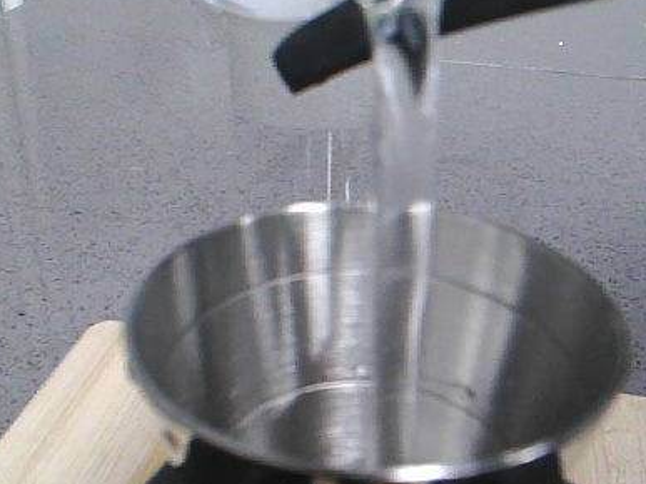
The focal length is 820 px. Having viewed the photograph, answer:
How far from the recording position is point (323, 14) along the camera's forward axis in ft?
0.290

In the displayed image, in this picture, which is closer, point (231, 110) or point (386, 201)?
point (386, 201)

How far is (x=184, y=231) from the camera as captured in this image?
44.2 centimetres

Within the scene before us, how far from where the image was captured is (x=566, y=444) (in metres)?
0.072

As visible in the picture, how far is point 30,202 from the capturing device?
464mm

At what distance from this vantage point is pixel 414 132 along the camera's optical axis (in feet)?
0.281

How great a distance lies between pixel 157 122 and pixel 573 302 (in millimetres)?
517

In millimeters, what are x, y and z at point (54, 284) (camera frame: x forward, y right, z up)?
(391, -125, -20)

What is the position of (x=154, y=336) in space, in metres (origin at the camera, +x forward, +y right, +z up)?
(0.084, -0.017, -0.009)

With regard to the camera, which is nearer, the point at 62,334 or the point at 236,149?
the point at 62,334

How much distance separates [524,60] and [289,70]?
0.697 m

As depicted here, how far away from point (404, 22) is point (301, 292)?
3.8cm

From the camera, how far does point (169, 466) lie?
0.094 meters

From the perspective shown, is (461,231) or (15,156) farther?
(15,156)

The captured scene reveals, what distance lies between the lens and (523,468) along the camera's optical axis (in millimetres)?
72

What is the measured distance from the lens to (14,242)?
42.3cm

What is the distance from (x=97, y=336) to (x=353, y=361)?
0.243 m

